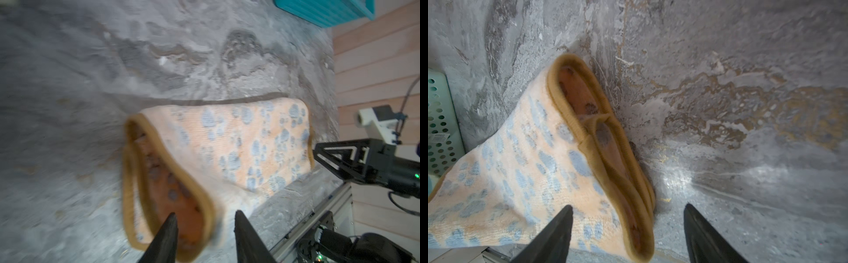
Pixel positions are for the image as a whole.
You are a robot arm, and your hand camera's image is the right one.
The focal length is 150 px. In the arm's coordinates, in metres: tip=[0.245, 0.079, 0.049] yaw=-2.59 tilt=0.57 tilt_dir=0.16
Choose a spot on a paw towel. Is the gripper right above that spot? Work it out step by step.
Paw towel: at (518, 177)
Spot straight below the gripper: (641, 190)
Offset right in the image ≈ -0.152 m
Offset up in the image ≈ -0.025 m (measured in the arm's xy plane; from this camera angle, the point appears above the landing spot)
Image right, in the arm's axes = (cos(yaw), sin(yaw)) = (cos(-2.59), sin(-2.59)) = (-0.852, -0.524)
Image up, in the arm's axes = (-sin(yaw), cos(yaw)) = (0.524, -0.852)
Move = offset right × image right + offset up × image up = -0.152 × (-0.852, -0.524) + (-0.025) × (0.524, -0.852) = (0.116, 0.101) m
Target = tip + move = (0.245, 0.079) + (0.116, 0.101) = (0.361, 0.180) m
Distance to move = √(0.116² + 0.101²) = 0.154 m
Lined up (within 0.02 m)? 0.154 ≥ 0.02, so no
